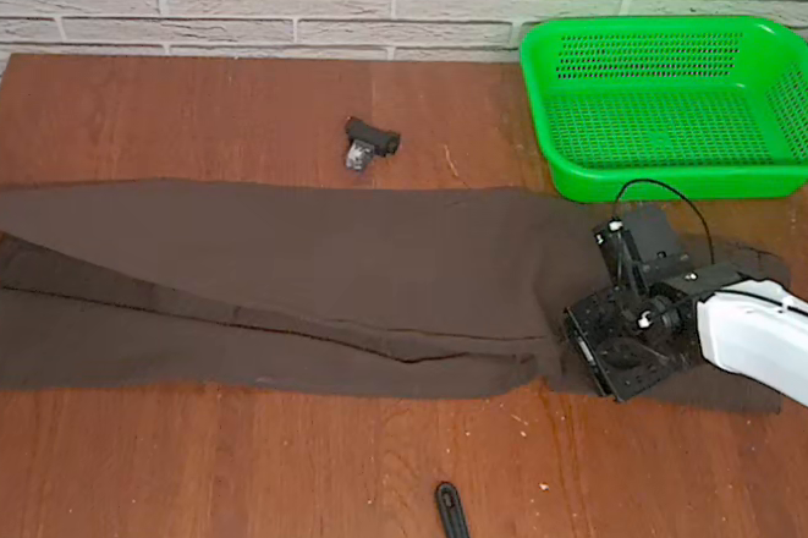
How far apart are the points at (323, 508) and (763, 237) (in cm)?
62.5
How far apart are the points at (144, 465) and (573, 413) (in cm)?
44.4
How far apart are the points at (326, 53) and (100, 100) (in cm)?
32.1
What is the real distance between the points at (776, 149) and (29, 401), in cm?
96.3
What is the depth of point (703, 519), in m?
0.867
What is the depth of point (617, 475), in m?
0.892
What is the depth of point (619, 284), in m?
0.787
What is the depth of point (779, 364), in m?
0.604
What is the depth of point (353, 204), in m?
1.096
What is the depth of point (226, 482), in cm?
87.6
